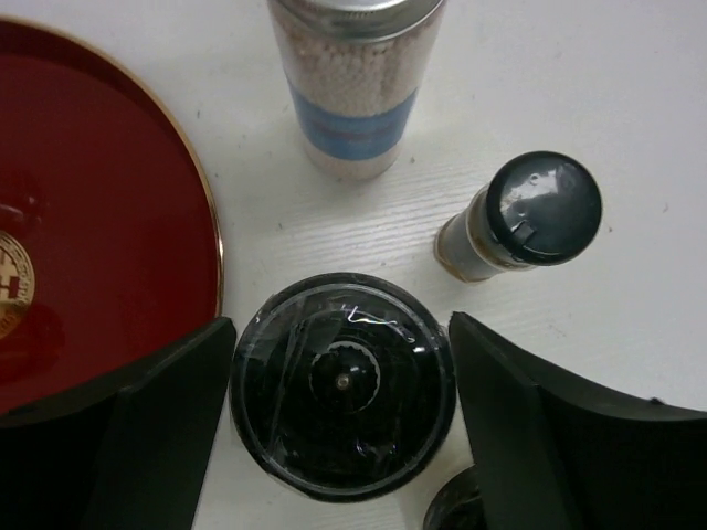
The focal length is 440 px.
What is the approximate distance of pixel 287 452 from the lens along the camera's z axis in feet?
0.38

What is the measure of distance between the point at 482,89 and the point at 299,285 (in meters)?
0.21

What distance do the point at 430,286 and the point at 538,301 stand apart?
0.06 m

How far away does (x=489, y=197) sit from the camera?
0.510 feet

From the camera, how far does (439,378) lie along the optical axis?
0.393 feet

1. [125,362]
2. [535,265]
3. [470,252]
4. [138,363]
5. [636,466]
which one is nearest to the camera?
[636,466]

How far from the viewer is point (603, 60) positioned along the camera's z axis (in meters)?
0.27

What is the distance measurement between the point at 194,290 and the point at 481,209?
164mm

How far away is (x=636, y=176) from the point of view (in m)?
0.26

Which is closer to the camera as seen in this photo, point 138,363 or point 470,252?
point 138,363

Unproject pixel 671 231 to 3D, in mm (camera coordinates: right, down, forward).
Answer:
(191, -23, 260)

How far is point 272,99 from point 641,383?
27.6 centimetres

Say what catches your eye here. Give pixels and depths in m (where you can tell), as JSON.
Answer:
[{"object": "dark-capped shaker", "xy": [530, 215], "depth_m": 0.152}, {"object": "black-topped grinder", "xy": [343, 387], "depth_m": 0.117}, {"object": "blue band", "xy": [354, 130]}]

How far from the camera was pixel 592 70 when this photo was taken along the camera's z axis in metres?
0.27

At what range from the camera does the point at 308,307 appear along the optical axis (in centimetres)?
12.0

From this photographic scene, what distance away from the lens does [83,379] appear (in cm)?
24.0

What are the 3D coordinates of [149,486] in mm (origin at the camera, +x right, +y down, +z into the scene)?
(-42, 44, 87)
